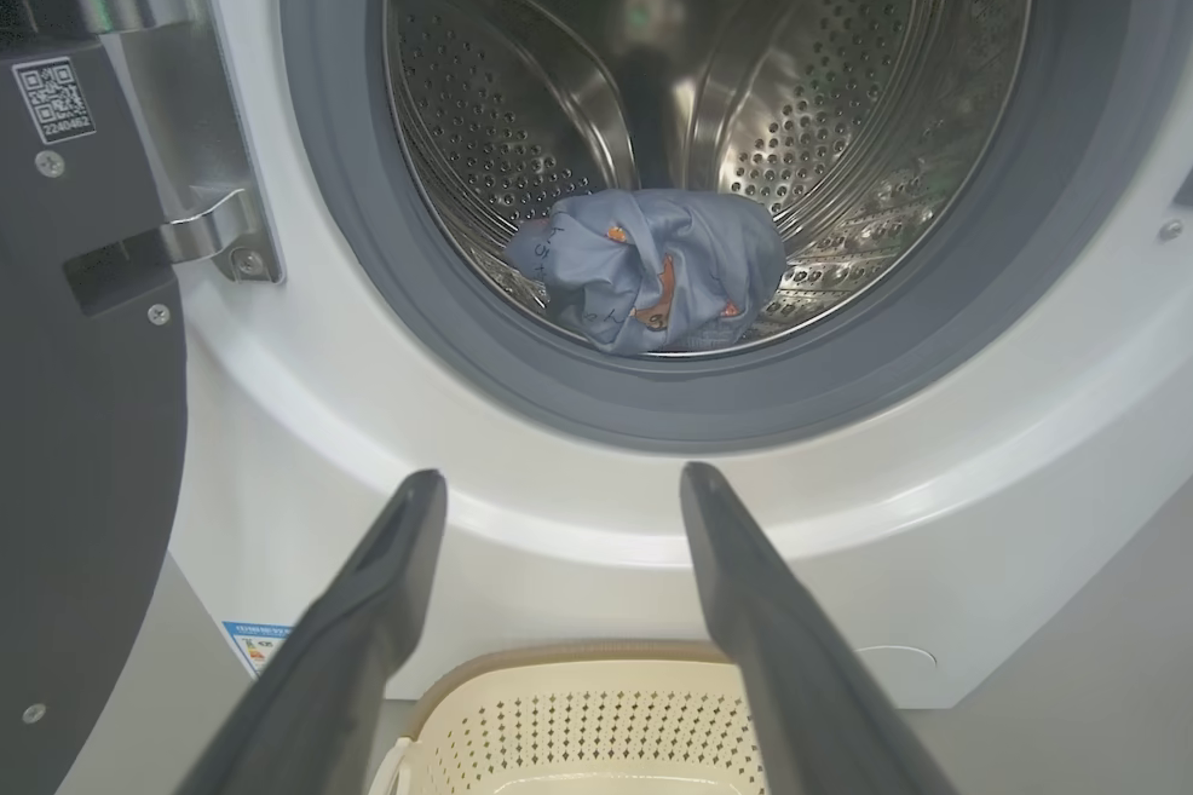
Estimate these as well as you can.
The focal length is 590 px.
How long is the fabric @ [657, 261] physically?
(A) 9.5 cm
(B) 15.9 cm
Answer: B
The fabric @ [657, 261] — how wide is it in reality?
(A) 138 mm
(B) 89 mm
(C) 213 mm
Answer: B
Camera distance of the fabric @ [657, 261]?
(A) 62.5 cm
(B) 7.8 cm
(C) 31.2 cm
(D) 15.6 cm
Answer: C
